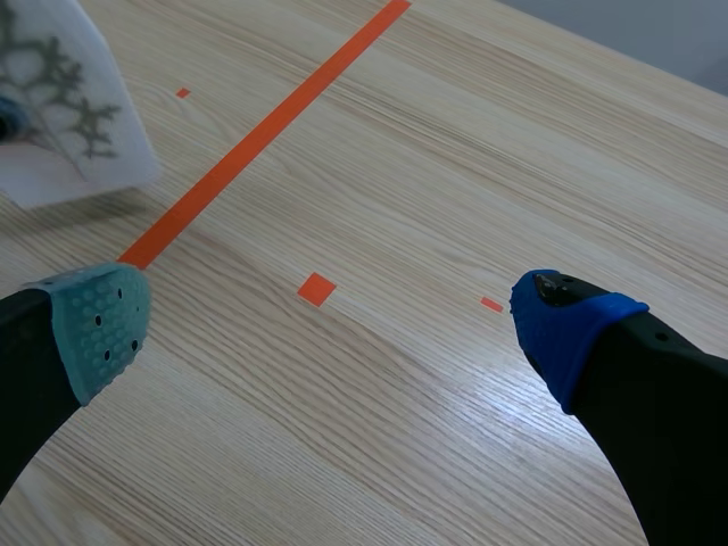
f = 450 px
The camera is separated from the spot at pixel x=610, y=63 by 43.9 cm.
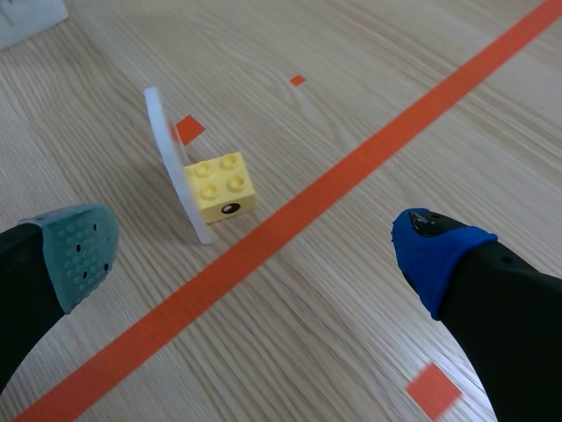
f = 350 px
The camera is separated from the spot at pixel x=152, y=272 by 19.7 cm.
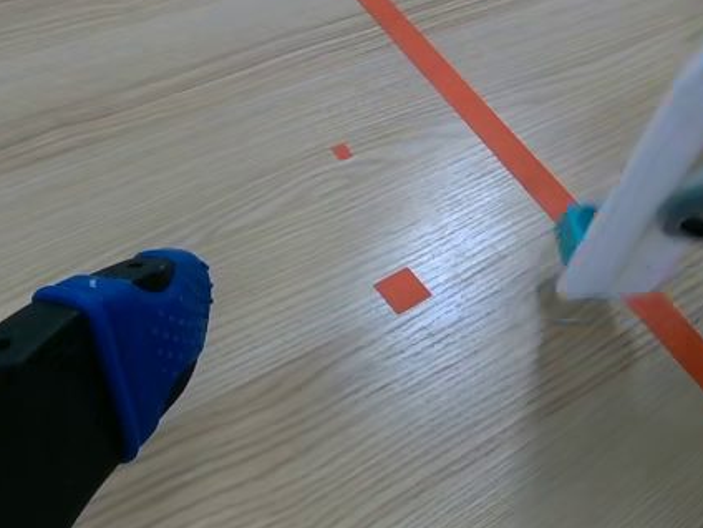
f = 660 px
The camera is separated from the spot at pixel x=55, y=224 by 30.6 cm.
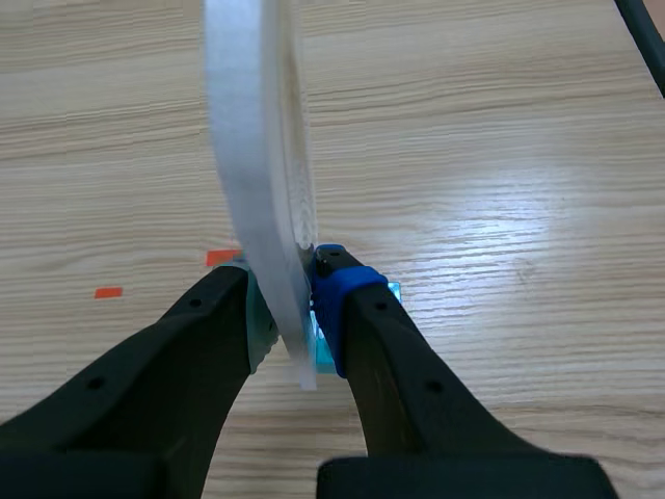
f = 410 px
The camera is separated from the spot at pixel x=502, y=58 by 26.2 cm.
